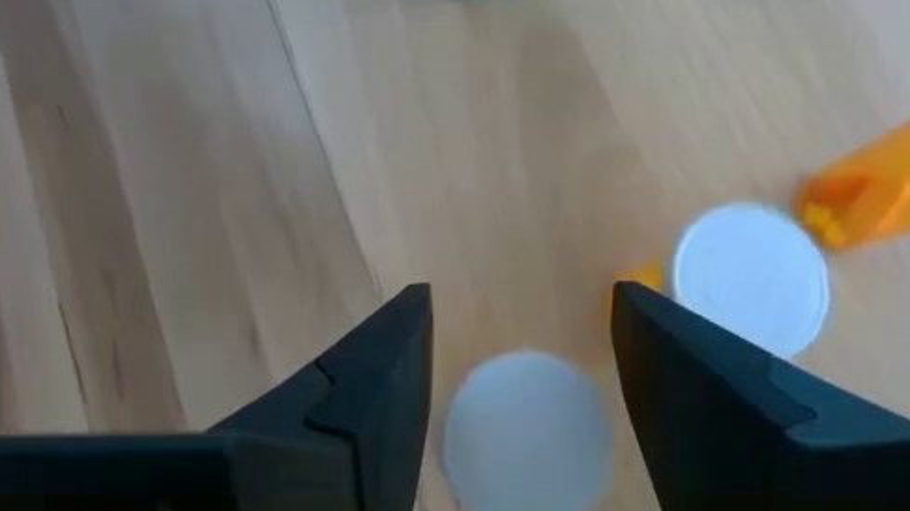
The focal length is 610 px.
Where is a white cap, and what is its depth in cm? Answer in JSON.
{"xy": [748, 264], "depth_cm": 10.1}
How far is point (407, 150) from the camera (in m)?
0.169
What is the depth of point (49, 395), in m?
0.289
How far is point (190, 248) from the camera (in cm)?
31.0
